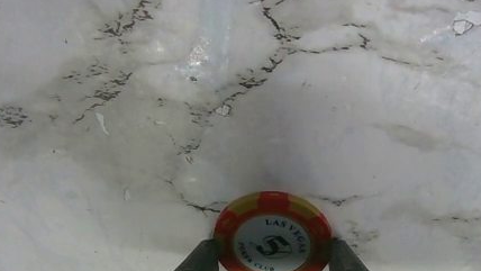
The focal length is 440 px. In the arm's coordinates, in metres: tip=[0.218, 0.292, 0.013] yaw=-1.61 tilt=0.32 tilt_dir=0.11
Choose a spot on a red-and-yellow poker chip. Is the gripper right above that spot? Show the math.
Red-and-yellow poker chip: pixel (273, 236)
Where the gripper would land: (277, 251)
Offset right in the image ≈ -0.001 m
Offset up in the image ≈ 0.008 m
Image right, in the arm's axes = (cos(yaw), sin(yaw)) = (cos(-1.61), sin(-1.61)) = (-0.039, -0.999)
Image up, in the arm's axes = (-sin(yaw), cos(yaw)) = (0.999, -0.039)
Move = offset right × image right + offset up × image up = -0.001 × (-0.039, -0.999) + 0.008 × (0.999, -0.039) = (0.008, 0.001) m
New position = tip + move = (0.218, 0.292) + (0.008, 0.001) = (0.226, 0.293) m
Distance to move = √(0.008² + 0.001²) = 0.008 m
Lined up (within 0.02 m)? 0.008 < 0.02, so yes
